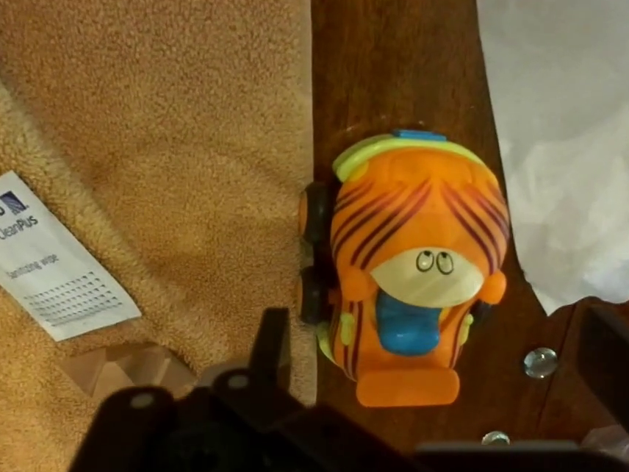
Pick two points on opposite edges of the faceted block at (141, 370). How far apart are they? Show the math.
Real size ≈ 5.8 cm
Endpoints: (69, 375), (187, 367)
Size in the image = √((187 − 69)² + (375 − 367)²) = 118 px
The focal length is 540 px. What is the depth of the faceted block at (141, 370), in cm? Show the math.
Depth = focal length × real size / size in the image = 540 × 5.8 / 118 = 26.5 cm
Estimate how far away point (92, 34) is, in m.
0.219
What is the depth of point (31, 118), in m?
0.229
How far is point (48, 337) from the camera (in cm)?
27.2
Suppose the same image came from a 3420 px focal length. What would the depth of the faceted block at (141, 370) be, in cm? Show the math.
Depth = focal length × real size / size in the image = 3420 × 5.8 / 118 = 168.1 cm
